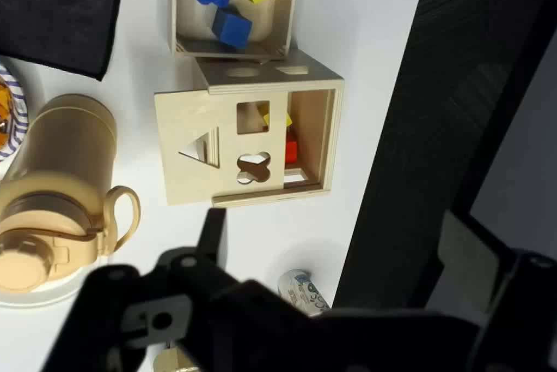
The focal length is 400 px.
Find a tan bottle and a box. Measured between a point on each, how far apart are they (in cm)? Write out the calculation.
Tan bottle: pixel (54, 201), depth: about 30.6 cm
Box: pixel (211, 144), depth: about 41.4 cm
Offset across the image: about 12.0 cm
Depth offset = 41.4 - 30.6 = 10.8 cm
Total distance = sqrt(offset across the image^2 + depth offset^2) = sqrt(12.0^2 + 10.8^2) = 16.1 cm
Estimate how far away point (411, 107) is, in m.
1.552
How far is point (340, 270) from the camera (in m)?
0.754
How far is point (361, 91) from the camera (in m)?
0.579
